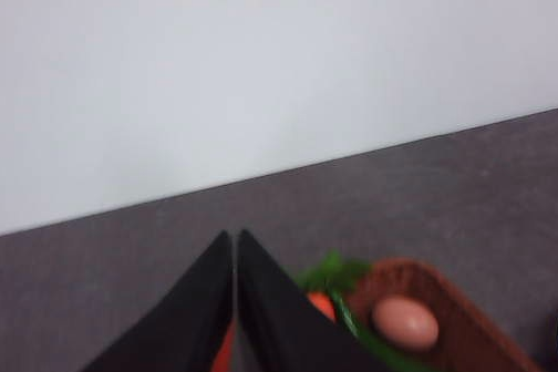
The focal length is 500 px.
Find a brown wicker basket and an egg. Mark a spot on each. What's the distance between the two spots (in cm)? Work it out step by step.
Brown wicker basket: pixel (472, 350), depth: about 43.3 cm
Egg: pixel (402, 319), depth: about 46.3 cm
Offset in the image plane: about 5.2 cm
Depth offset = 46.3 - 43.3 = 3.0 cm
Total distance = sqrt(offset in the image plane^2 + depth offset^2) = sqrt(5.2^2 + 3.0^2) = 6.0 cm
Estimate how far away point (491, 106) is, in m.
0.894
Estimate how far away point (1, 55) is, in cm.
63.9
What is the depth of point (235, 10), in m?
0.694
